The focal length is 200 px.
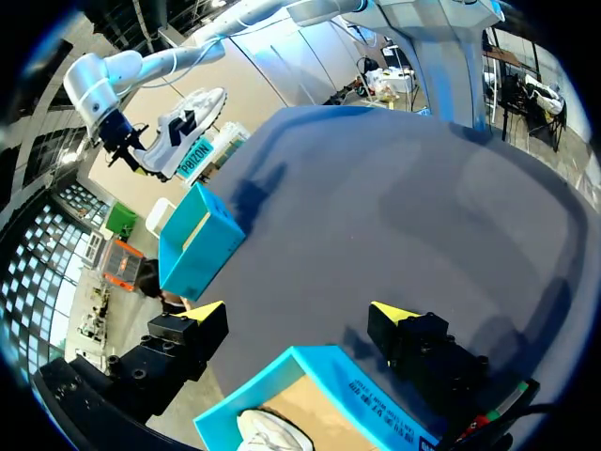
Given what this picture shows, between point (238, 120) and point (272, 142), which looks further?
point (238, 120)

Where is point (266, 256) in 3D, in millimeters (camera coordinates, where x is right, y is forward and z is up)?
(-85, 512, -67)

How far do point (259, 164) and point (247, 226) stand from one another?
31.8 centimetres

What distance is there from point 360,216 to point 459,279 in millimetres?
248

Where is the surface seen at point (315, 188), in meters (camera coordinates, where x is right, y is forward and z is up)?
(0.045, 0.540, 0.116)

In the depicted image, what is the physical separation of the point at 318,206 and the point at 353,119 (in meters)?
0.381

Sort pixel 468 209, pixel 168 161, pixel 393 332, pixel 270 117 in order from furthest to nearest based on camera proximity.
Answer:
pixel 270 117 → pixel 168 161 → pixel 468 209 → pixel 393 332

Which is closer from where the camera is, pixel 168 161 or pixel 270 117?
pixel 168 161

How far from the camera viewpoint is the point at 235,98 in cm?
178.8

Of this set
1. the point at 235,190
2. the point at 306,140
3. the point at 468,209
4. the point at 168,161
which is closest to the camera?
the point at 468,209

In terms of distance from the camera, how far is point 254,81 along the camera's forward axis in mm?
1735

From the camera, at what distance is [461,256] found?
0.260m

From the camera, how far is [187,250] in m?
0.492

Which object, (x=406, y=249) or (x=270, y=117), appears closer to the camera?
(x=406, y=249)

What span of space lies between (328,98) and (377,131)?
2.308 meters

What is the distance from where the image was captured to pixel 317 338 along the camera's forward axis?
334 millimetres

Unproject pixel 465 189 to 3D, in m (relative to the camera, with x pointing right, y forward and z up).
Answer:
(0.349, 0.301, 0.086)

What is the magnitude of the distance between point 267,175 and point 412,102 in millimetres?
2020

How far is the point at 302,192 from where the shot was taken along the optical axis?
55.9cm

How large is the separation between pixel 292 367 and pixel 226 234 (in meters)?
0.415

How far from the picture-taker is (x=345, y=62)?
200.2cm

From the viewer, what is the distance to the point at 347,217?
17.13 inches

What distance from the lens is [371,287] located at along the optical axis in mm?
333
